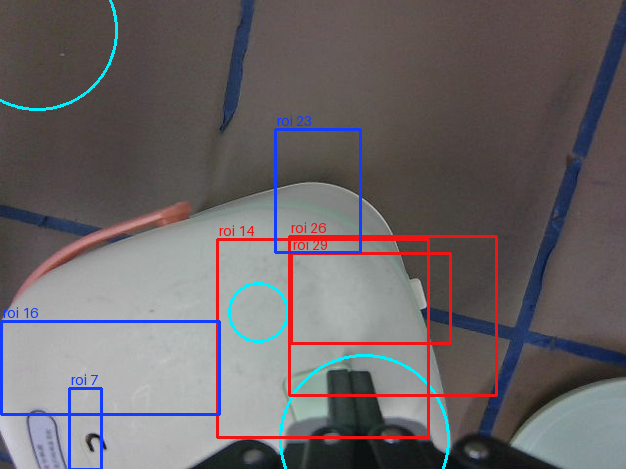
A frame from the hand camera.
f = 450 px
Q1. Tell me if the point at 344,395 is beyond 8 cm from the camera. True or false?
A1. true

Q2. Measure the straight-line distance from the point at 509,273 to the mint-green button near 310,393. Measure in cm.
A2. 22.1 cm

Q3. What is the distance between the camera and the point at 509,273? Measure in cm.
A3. 33.0 cm

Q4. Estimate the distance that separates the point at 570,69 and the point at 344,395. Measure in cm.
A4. 27.4 cm

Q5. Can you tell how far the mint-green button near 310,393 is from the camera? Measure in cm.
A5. 16.3 cm

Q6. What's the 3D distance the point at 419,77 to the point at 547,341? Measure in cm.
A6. 21.5 cm

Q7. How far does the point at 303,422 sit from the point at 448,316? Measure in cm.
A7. 20.7 cm

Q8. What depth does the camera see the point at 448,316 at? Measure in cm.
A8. 34.3 cm

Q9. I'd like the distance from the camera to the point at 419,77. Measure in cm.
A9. 31.0 cm

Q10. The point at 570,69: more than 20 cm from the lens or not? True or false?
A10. true

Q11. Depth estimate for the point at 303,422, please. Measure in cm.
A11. 16.4 cm

